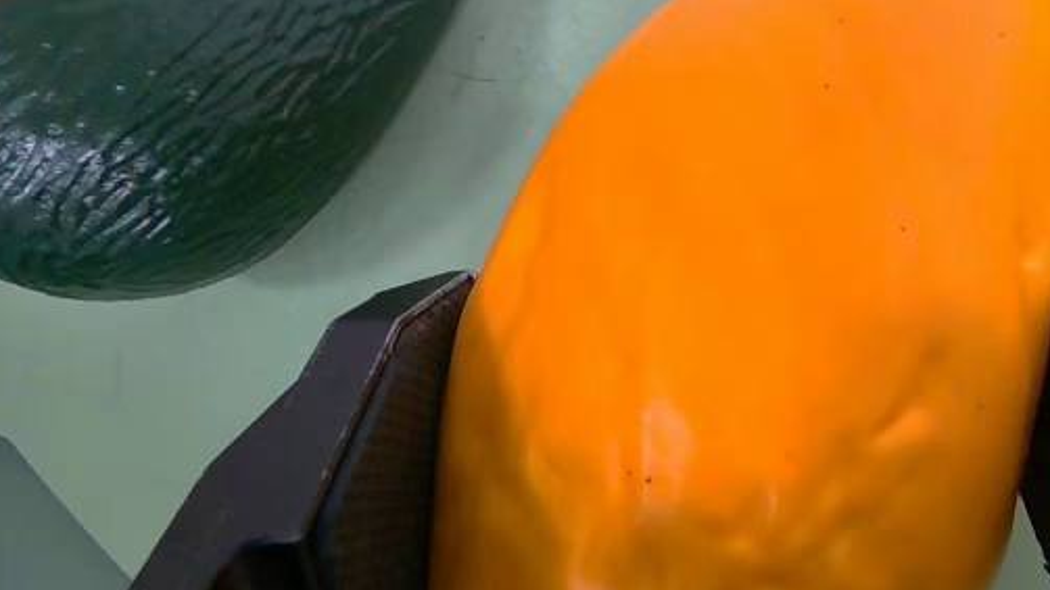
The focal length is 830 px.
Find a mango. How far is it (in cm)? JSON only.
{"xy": [756, 336], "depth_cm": 6.5}
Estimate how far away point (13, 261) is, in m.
0.100
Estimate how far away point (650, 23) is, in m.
0.084
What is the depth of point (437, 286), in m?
0.086
